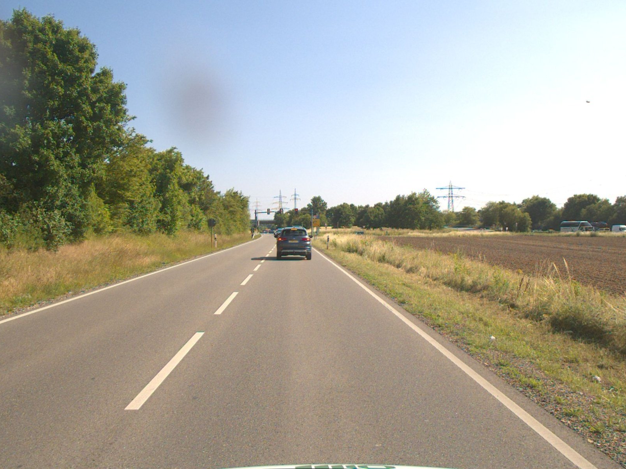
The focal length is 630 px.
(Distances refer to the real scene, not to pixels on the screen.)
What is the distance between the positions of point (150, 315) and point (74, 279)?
21.6 feet

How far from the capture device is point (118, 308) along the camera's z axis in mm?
11933

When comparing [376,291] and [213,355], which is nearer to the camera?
[213,355]

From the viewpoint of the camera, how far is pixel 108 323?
1012 centimetres

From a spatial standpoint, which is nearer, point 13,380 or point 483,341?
point 13,380

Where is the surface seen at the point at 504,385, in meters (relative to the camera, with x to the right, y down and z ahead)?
(1.90, 1.42, 6.26)

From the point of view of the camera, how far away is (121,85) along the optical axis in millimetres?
25777

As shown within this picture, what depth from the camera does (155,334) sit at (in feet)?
29.6

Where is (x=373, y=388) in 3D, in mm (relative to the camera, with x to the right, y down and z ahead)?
(583, 1409, 6082)

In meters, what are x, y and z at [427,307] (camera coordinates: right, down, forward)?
(2.22, 1.36, 12.29)

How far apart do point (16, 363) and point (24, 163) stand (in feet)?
55.6

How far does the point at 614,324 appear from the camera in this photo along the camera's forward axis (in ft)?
30.6

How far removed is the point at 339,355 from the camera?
7673 mm

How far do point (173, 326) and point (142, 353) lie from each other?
2092 millimetres

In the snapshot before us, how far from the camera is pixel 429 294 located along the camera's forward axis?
15139 mm

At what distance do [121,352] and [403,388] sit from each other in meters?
3.62

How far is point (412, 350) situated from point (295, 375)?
1976mm

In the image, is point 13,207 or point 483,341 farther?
point 13,207

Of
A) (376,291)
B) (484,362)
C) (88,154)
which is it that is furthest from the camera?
(88,154)

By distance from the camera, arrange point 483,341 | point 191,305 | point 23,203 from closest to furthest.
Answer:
point 483,341, point 191,305, point 23,203

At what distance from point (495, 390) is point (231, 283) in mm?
12148

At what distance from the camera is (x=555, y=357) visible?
26.6ft

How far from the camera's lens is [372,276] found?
2050 cm
